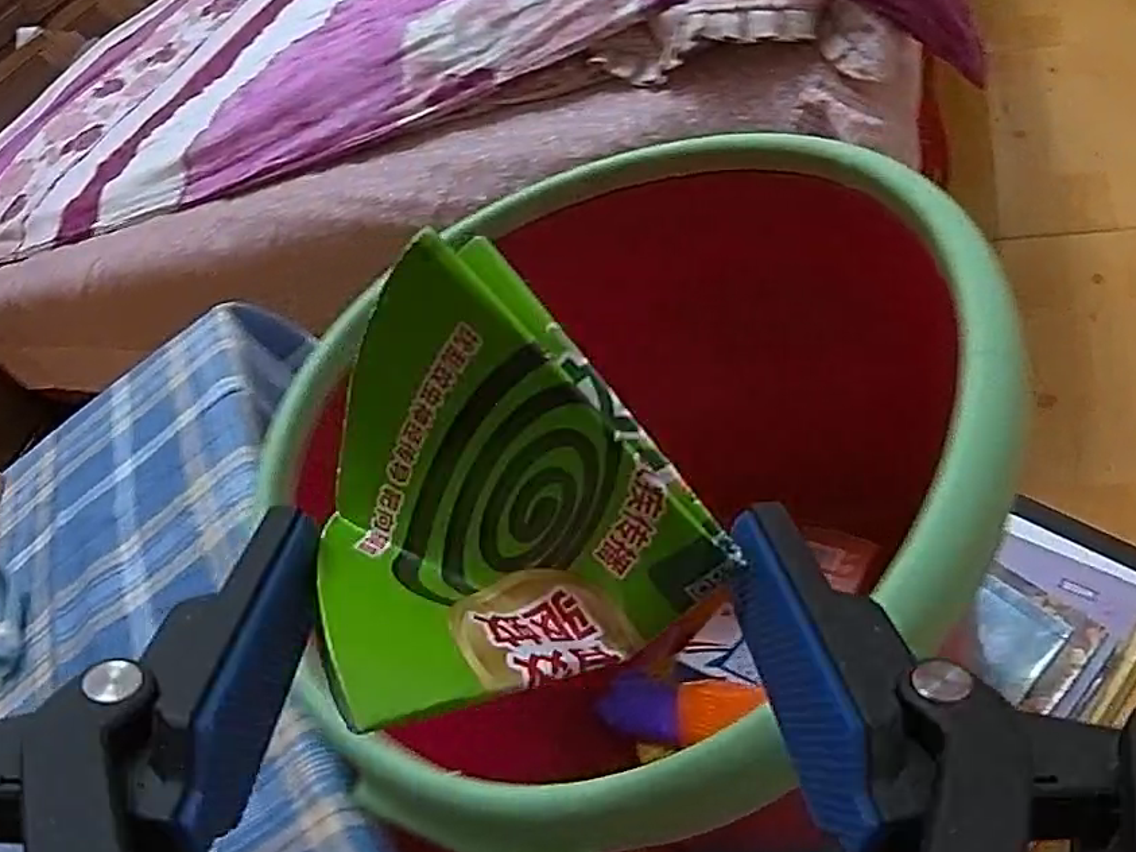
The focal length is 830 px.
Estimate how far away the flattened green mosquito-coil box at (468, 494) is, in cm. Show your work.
Real span ~ 5.4 cm
Edges: (319, 616), (606, 383)
Apparent span = sqrt((606 - 319)**2 + (616 - 383)**2) = 370 px
Distance = focal length * real span / apparent span = 830 * 5.4 / 370 = 12.1 cm
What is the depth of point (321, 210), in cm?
83.5
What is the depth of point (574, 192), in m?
0.33
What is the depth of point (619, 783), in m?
0.15
